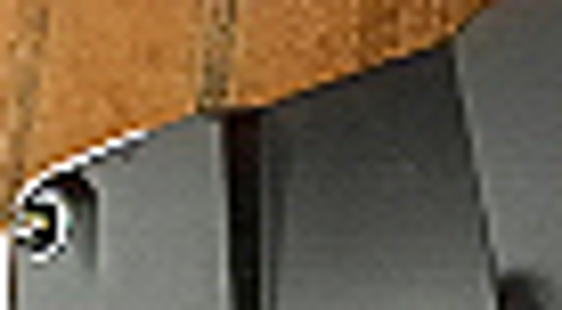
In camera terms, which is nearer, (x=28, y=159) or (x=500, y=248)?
(x=500, y=248)

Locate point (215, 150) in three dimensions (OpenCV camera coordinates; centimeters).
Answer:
(-4.6, -0.3, 57.4)

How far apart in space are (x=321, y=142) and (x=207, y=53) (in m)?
0.413

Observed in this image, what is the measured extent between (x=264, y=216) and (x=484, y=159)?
0.193m

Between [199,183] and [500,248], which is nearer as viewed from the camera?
[500,248]

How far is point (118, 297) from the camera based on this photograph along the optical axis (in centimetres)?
57.8

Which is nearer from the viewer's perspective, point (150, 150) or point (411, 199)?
point (411, 199)

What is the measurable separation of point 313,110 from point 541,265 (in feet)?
0.793

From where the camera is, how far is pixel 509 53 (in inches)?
17.73

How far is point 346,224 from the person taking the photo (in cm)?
52.5

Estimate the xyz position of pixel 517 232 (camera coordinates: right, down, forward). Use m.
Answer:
(0.137, 0.045, 0.412)

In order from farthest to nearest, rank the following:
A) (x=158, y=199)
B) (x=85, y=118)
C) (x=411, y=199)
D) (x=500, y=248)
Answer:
(x=85, y=118), (x=158, y=199), (x=411, y=199), (x=500, y=248)

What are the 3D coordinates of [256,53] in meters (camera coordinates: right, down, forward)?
(-0.025, -0.120, 0.904)

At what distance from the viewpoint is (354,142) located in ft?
1.803

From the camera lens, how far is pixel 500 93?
446 mm

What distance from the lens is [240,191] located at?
56.6cm

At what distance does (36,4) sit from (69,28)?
0.273 feet

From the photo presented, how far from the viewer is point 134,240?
23.03 inches

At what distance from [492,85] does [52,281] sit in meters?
0.378

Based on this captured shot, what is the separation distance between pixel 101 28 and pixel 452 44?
644 millimetres

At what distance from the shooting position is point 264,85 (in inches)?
34.93

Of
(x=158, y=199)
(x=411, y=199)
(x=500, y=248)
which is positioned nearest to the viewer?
(x=500, y=248)

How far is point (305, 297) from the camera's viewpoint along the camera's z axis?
1.722 ft
